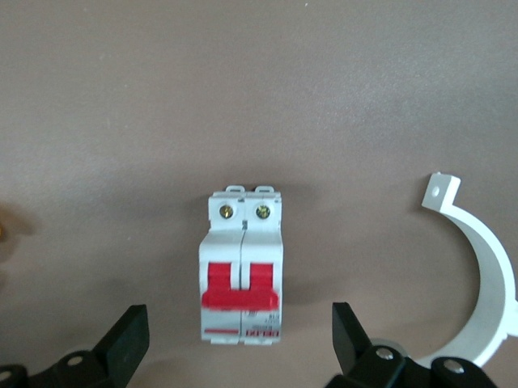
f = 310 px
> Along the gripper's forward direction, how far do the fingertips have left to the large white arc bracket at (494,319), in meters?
Around 0.017 meters forward.
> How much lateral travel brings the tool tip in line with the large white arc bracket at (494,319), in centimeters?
My estimate is 14.9 centimeters to the right.
